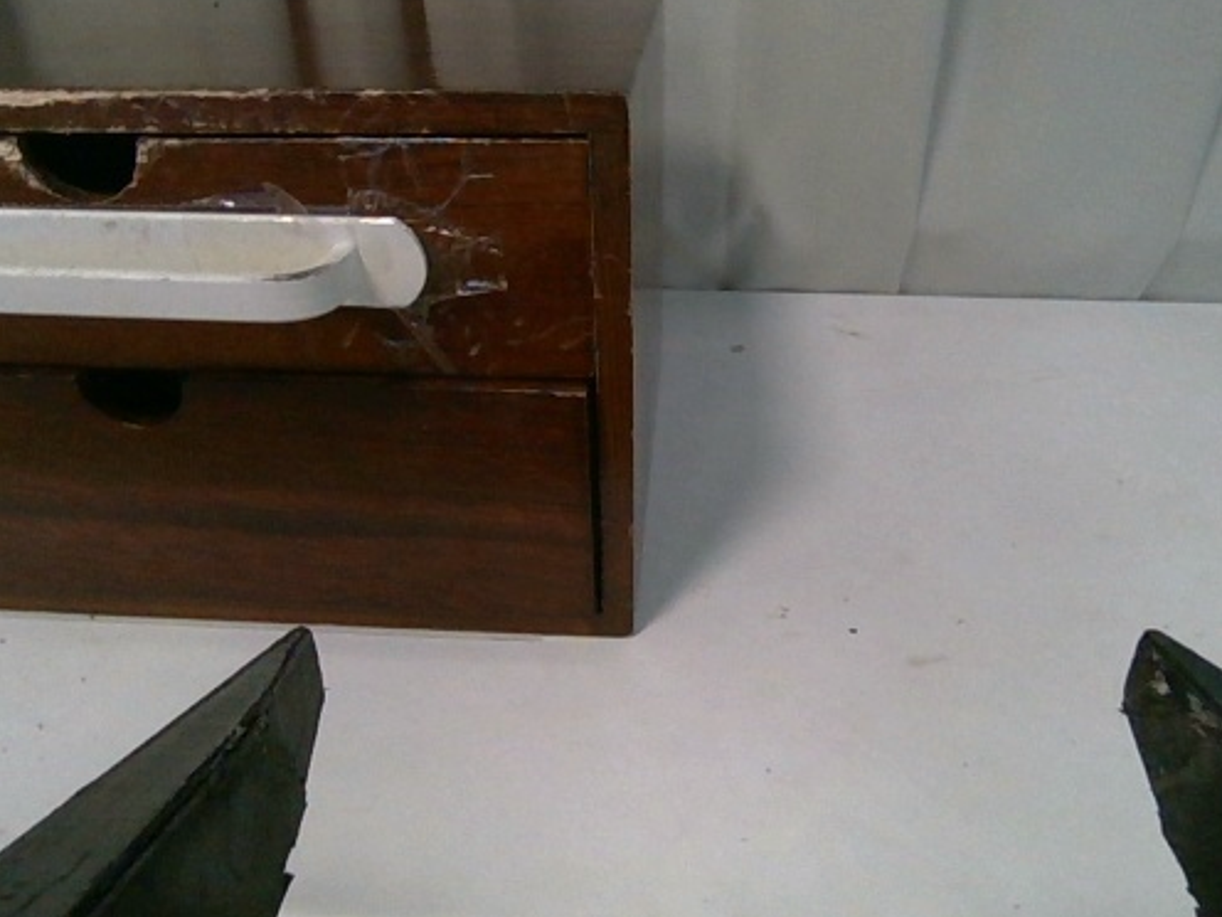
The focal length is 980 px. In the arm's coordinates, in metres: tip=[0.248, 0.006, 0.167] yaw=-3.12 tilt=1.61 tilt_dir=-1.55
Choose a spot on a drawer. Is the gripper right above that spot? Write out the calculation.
Drawer: at (274, 496)
Where the gripper would land: below the image
Offset right in the image ~ -0.139 m
Offset up in the image ~ 0.228 m
Image right, in the arm's axes = (cos(yaw), sin(yaw)) = (cos(-3.12), sin(-3.12)) = (-1.000, -0.022)
Image up, in the arm's axes = (-sin(yaw), cos(yaw)) = (0.022, -1.000)
Move = offset right * image right + offset up * image up = -0.139 * (-1.000, -0.022) + 0.228 * (0.022, -1.000) = (0.144, -0.225) m
Target = tip + move = (0.248, 0.006) + (0.144, -0.225) = (0.392, -0.219) m
Length of the move = sqrt(0.144**2 + (-0.225)**2) = 0.267 m
Lined up (within 0.02 m)? 0.267 >= 0.02, so no
